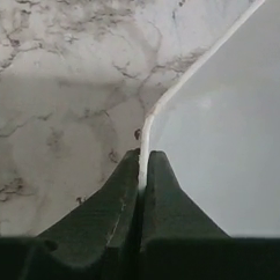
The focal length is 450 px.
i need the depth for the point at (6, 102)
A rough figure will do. It's 29 cm away.
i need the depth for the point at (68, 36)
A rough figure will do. It's 33 cm away.
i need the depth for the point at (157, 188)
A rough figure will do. It's 11 cm away.
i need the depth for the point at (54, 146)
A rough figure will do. It's 33 cm away.
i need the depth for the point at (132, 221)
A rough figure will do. It's 9 cm away.
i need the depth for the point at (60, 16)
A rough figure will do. It's 32 cm away.
